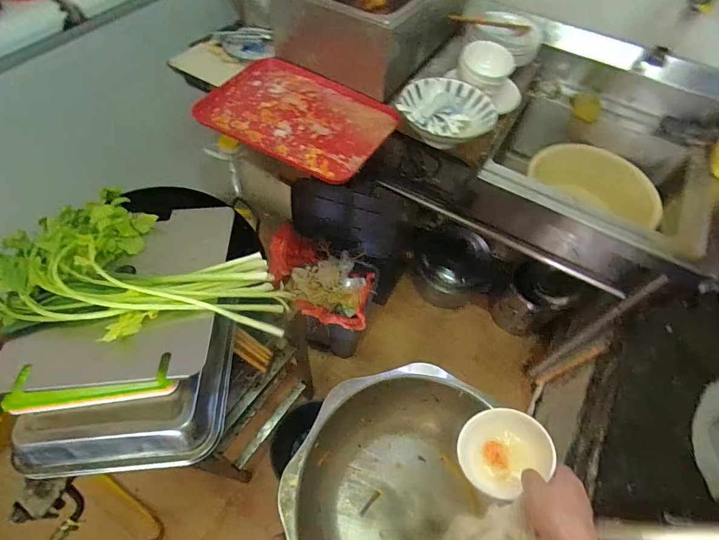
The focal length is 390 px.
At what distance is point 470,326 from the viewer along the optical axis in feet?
4.891

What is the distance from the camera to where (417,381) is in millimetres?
667

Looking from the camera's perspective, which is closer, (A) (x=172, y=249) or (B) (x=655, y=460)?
(A) (x=172, y=249)

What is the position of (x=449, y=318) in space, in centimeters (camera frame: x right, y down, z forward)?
(35.9, 19.4, 153.7)

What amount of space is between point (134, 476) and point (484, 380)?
1.160 metres

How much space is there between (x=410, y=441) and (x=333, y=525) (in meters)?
0.175

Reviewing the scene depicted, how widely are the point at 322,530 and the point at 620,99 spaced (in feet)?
3.934

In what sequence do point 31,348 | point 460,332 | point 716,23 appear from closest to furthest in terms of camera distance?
1. point 31,348
2. point 716,23
3. point 460,332

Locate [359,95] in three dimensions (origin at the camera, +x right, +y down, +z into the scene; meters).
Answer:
(0.001, -0.393, 0.867)

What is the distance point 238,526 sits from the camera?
1171 mm

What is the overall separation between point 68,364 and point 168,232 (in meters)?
0.248

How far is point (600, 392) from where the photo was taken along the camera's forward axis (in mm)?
1052

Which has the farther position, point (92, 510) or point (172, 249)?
point (92, 510)

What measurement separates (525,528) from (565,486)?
0.059 meters

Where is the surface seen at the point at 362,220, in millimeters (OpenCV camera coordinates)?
(8, -148, 1155)

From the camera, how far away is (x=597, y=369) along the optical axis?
1.101 m

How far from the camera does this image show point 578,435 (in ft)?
3.324

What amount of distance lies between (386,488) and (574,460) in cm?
62.8

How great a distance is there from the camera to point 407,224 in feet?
5.223

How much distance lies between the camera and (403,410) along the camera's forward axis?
66.1cm

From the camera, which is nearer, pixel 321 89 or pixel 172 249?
pixel 172 249

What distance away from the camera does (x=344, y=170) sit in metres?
0.737

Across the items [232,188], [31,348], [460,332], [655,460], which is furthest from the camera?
[460,332]
